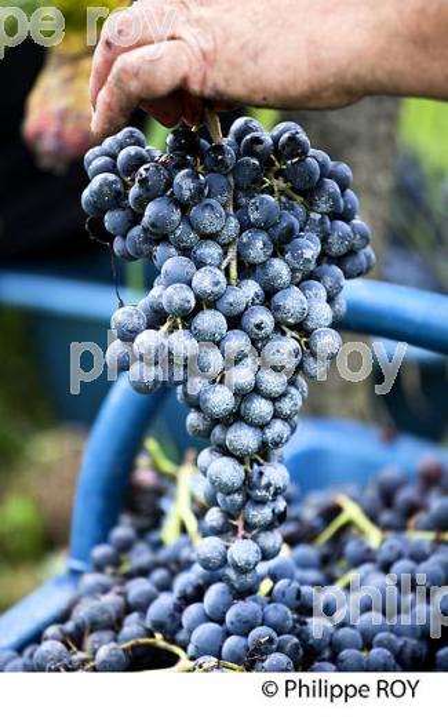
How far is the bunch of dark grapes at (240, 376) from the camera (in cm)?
82.7
